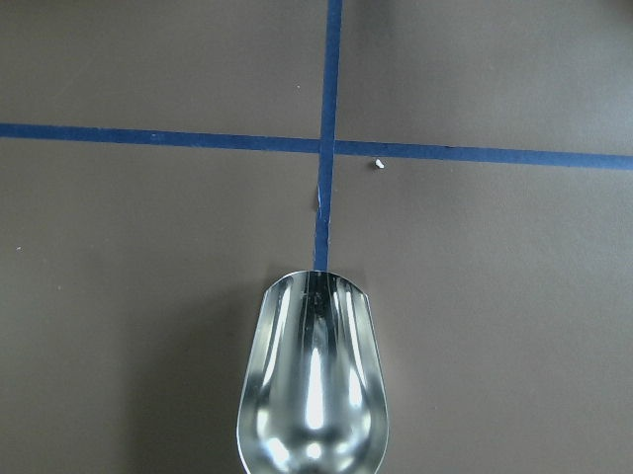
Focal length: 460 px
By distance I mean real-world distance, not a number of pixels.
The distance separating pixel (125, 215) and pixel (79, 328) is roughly 87mm.
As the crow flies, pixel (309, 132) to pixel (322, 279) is 105mm.
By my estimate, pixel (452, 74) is 327mm from the camera.
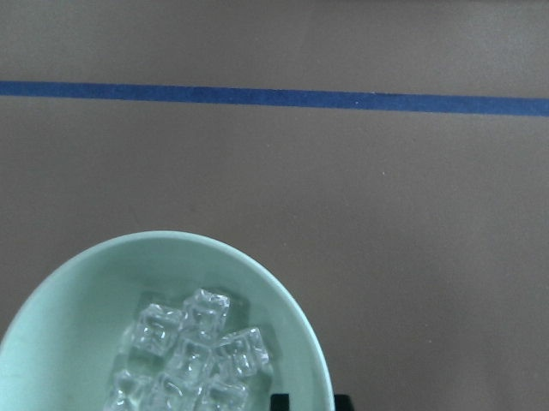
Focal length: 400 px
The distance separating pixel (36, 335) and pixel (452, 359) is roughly 187mm.
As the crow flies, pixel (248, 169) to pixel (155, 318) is 90mm.
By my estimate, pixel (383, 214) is 204mm from the camera.
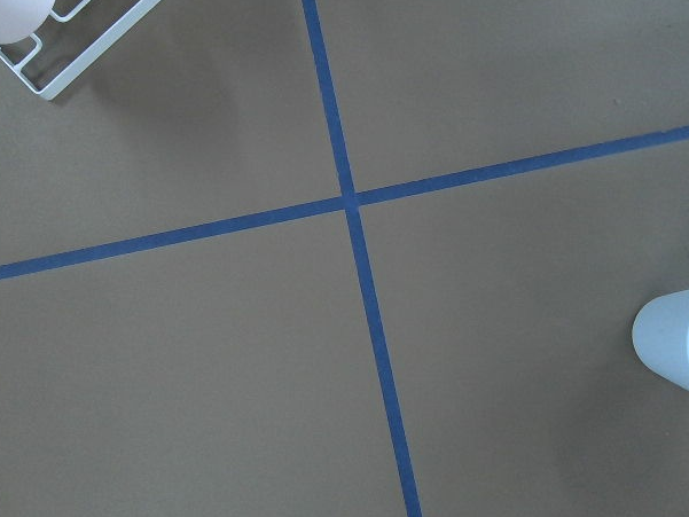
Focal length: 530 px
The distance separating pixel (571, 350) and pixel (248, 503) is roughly 254mm.
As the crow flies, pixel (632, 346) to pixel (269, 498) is 279mm.
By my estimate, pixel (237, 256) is 387mm from the camera.
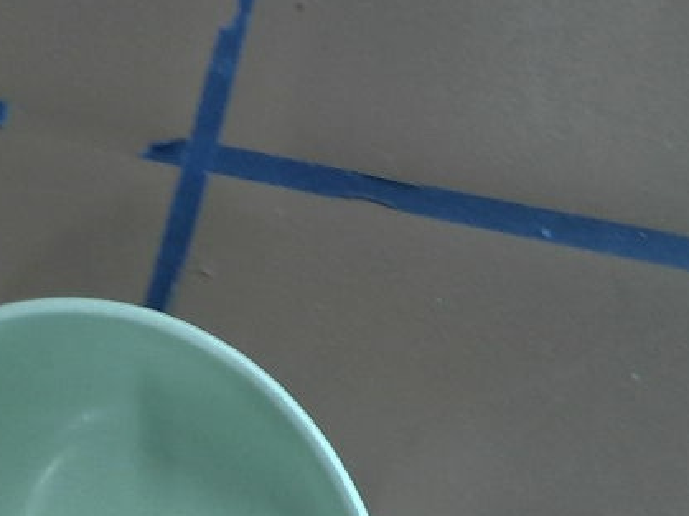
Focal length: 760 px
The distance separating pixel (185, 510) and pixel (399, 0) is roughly 171mm.
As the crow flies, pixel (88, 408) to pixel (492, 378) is 114mm.
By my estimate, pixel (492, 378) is 229mm from the camera.
